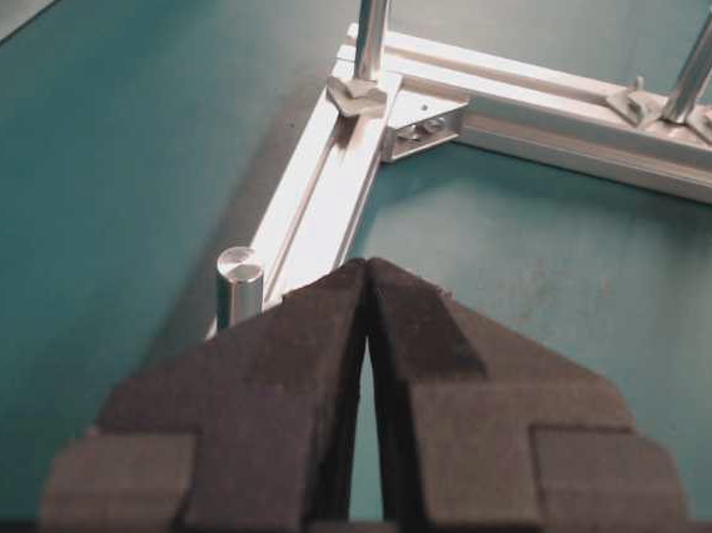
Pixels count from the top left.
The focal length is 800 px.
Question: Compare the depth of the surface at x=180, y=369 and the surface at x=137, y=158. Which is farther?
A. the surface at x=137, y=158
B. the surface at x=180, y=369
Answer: A

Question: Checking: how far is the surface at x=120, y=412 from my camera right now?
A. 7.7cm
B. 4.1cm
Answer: A

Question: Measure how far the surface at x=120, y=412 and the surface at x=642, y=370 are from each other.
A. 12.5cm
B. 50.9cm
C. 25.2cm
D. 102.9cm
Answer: C

